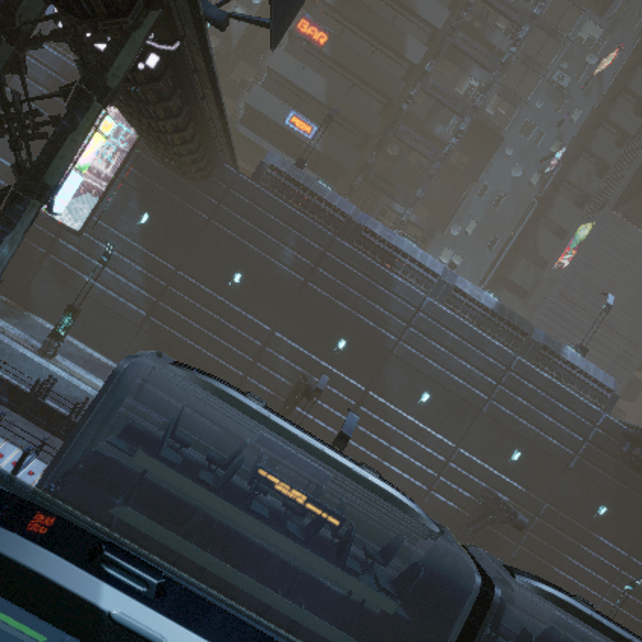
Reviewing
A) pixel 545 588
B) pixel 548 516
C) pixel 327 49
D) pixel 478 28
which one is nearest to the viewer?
pixel 545 588

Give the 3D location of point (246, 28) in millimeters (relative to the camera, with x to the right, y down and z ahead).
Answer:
(-5550, -21470, 35884)

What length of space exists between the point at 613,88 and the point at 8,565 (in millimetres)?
53640

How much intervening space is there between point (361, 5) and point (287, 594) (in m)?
37.8

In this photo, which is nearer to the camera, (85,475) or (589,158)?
(85,475)

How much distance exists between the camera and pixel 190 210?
25.1 m

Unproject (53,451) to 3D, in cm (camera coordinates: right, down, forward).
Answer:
(-786, 384, 1378)

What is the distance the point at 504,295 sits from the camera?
41730 millimetres

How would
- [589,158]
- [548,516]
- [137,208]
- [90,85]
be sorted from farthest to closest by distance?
[589,158] → [548,516] → [137,208] → [90,85]

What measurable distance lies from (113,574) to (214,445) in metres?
20.5

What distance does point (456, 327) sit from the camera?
26.8 meters

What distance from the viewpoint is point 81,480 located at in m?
10.5

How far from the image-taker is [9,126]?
11560 millimetres

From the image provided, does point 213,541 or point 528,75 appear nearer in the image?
point 213,541

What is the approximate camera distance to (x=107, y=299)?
81.3ft

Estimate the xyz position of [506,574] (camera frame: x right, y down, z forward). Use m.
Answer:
(10.42, 14.39, 27.78)

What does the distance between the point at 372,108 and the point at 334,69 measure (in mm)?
3876

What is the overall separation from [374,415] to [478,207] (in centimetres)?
2162

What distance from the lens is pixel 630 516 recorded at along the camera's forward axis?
2842cm

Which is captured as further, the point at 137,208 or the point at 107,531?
the point at 137,208

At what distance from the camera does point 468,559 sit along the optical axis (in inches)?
395

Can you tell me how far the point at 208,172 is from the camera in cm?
2408

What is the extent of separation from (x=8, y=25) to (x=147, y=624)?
14236mm
